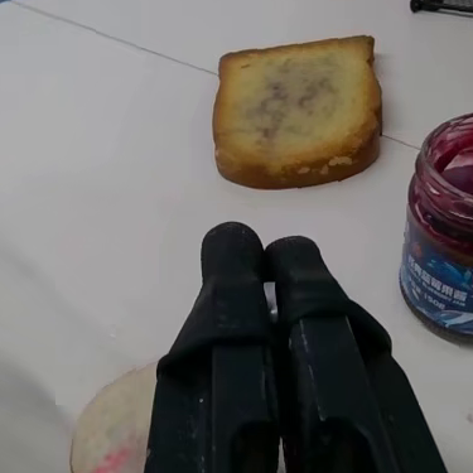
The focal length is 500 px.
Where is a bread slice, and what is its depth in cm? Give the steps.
Pixel: (297, 106)
Opposite edges: (213, 123), (380, 106)
Apparent size = √((380 - 213)² + (123 - 106)²) = 168 px
Physical size ≈ 10.1 cm
Depth = focal length · physical size / apparent size = 500 · 10.1 / 168 = 30.1 cm
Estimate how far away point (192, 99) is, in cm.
37.3
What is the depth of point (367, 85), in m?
0.309
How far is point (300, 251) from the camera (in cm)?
8.9
